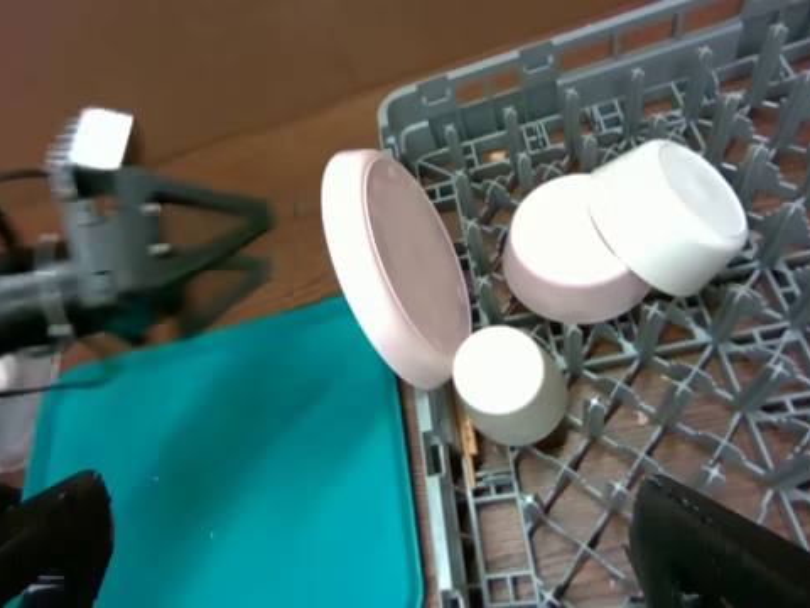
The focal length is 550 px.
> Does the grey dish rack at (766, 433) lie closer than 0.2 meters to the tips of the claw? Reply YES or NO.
NO
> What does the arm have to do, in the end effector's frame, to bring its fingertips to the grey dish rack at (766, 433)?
right 0.276 meters, down 0.170 meters and forward 0.238 meters
